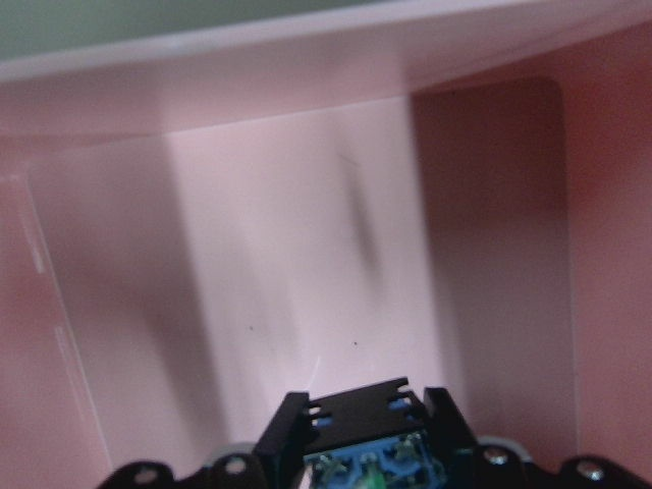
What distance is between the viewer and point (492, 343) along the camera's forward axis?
8.42 inches

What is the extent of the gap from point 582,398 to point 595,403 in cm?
1.1

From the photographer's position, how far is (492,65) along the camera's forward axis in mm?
171

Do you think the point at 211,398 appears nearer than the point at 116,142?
No

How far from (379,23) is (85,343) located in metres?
0.178

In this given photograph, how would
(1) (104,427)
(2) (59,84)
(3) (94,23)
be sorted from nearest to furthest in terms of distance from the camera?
(2) (59,84) → (3) (94,23) → (1) (104,427)

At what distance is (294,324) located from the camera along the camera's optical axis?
0.206 metres

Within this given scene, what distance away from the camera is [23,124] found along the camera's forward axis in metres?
0.130

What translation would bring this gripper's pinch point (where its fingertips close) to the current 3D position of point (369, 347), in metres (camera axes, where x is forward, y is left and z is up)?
(0.050, -0.006, 0.012)

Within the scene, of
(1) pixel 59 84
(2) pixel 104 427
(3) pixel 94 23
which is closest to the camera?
(1) pixel 59 84

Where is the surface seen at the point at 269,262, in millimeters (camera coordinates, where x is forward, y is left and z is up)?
(200, 24, -7)

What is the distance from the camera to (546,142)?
19.7 cm

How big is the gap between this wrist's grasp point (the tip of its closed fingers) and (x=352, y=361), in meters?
0.052

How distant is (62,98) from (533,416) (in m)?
0.226

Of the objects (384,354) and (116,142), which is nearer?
(116,142)

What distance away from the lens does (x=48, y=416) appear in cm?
18.1

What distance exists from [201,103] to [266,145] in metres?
0.050

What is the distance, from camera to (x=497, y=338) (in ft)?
0.701

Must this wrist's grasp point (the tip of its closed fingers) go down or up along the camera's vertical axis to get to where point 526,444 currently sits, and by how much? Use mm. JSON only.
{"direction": "down", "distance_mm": 37}

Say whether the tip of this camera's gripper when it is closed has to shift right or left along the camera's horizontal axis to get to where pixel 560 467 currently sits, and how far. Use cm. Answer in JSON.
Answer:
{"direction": "right", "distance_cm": 3.9}

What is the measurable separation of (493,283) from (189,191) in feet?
0.445

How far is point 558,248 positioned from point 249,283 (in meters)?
0.136

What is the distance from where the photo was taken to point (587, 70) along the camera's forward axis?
17.2cm

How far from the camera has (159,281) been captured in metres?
0.199

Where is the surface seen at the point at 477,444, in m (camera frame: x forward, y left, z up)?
(0.116, -0.037, -0.049)

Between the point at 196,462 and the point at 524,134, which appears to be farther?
the point at 196,462

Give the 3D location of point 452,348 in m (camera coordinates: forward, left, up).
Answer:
(0.213, -0.057, -0.046)
